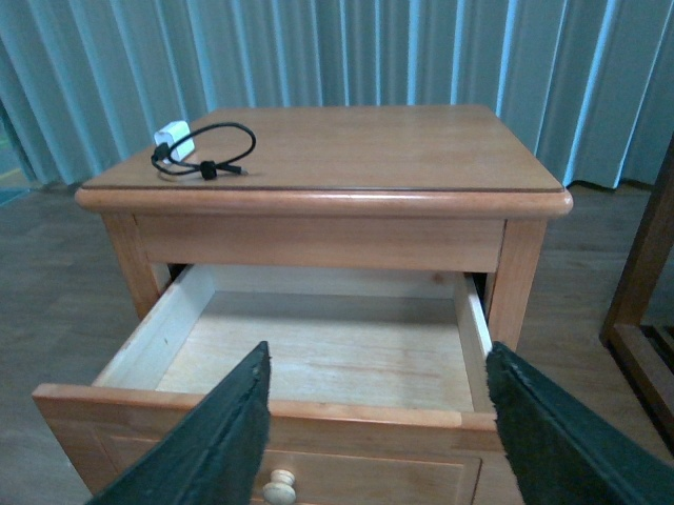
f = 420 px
Query: In the approach direction, what's the distance between the fingertips and the drawer seen at (377, 394) (inches)?
Result: 8.9 in
Query: The gripper must shift which way to line up with the drawer seen at (377, 394), left or right?
Result: right
